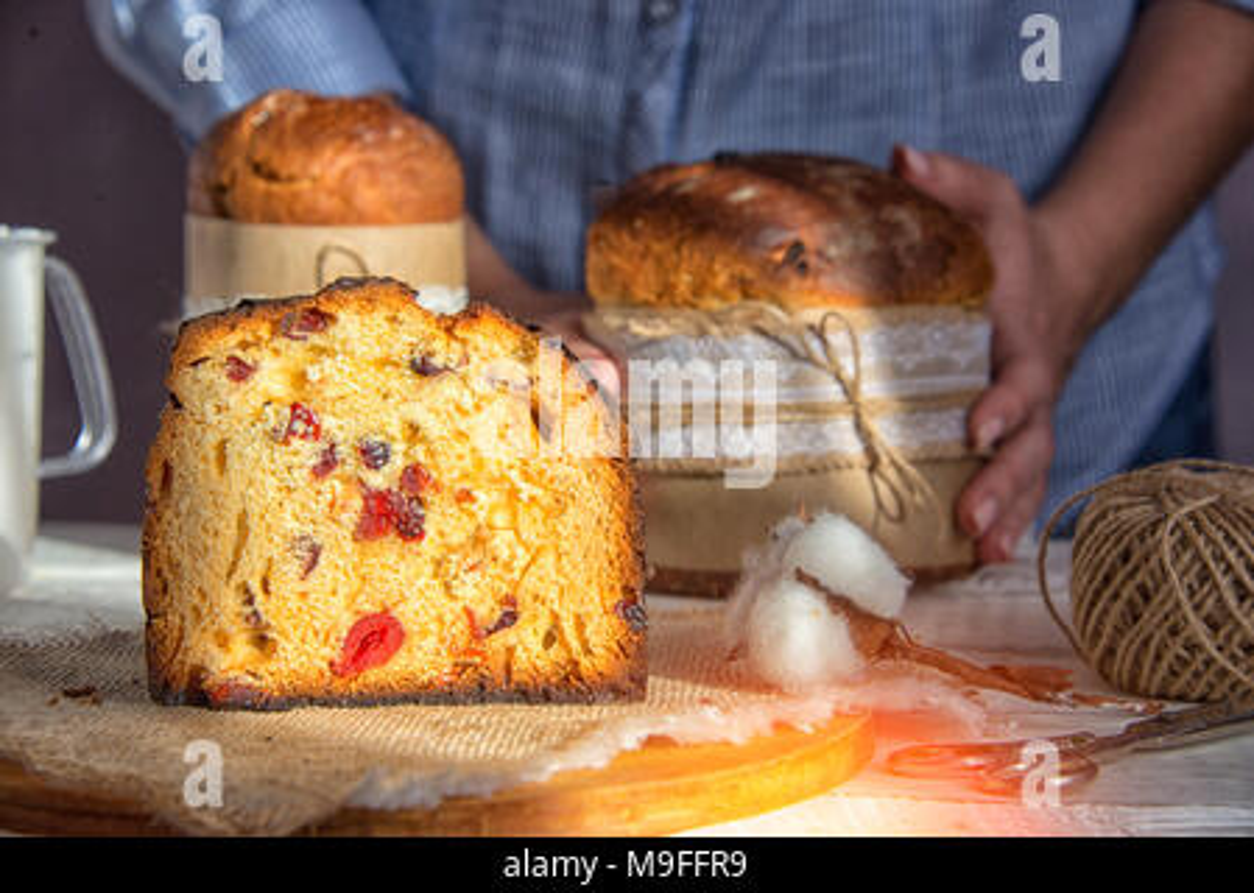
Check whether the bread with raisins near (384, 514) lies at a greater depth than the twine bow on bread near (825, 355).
No.
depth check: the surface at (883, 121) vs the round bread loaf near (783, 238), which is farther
The surface at (883, 121).
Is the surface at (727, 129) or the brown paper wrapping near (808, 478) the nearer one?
The brown paper wrapping near (808, 478).
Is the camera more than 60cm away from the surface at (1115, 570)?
Yes.
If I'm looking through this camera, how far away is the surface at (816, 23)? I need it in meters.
About 1.191m.
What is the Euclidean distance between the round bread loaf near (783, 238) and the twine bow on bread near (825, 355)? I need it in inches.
About 1.9in.
